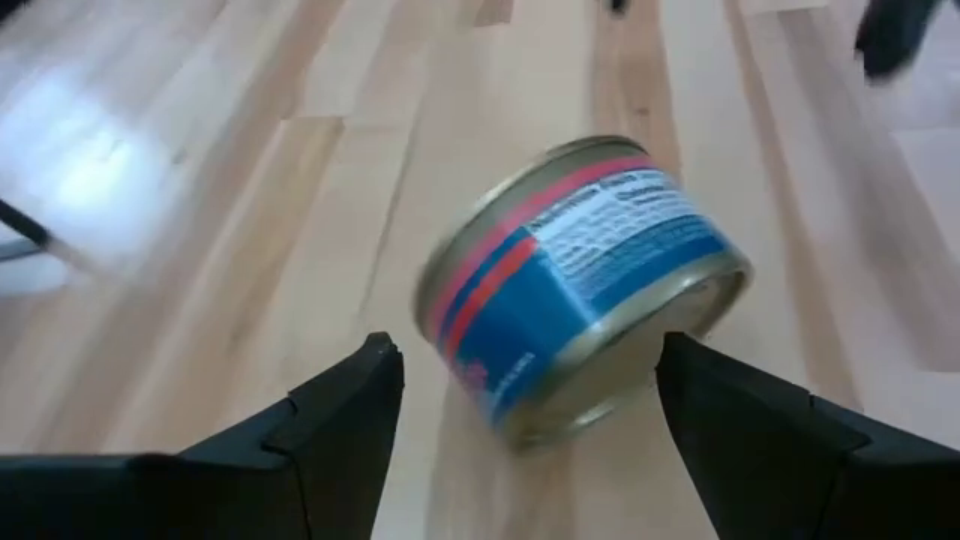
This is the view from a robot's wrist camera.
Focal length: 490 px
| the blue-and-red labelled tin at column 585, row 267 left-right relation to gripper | right |
